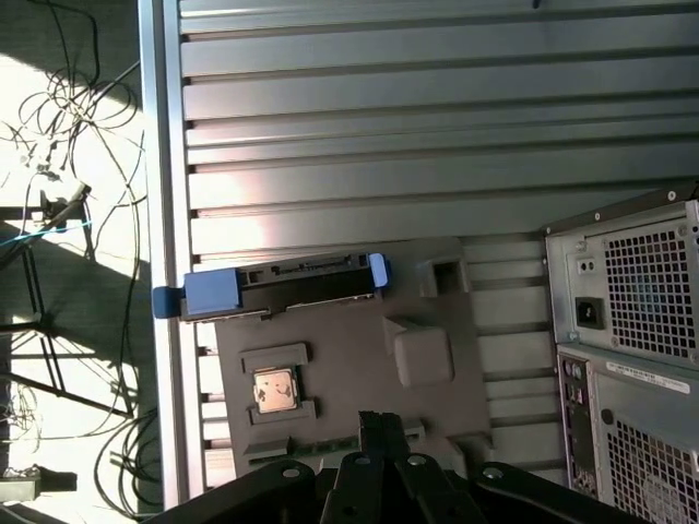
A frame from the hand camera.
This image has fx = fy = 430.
How far away does the spot at pixel (473, 322) sit from the point where this was shot? Reply in plain English.
The camera depth at the spot at pixel (473, 322) is 372 mm.
What's the z-distance of the spot at pixel (45, 464) from the camera? Reply in plain English.
Along the camera's viewing axis, the spot at pixel (45, 464) is 1178 mm out.
what is distance of the spot at pixel (226, 307) to the camera
Reply in plain English.
The spot at pixel (226, 307) lies at roughly 213 mm from the camera.
Can you tell how far the spot at pixel (417, 171) is from the camera? Reply in plain English.
The spot at pixel (417, 171) is at a depth of 381 mm.
Check which of the spot at pixel (109, 255) and the spot at pixel (484, 395) is farther from the camera. Reply in plain English.
Ranking the spot at pixel (109, 255) and the spot at pixel (484, 395) by depth, the farther comes out as the spot at pixel (109, 255).
the depth at the spot at pixel (615, 111)? Reply in plain English.
The distance between the lens and the spot at pixel (615, 111) is 386 mm.
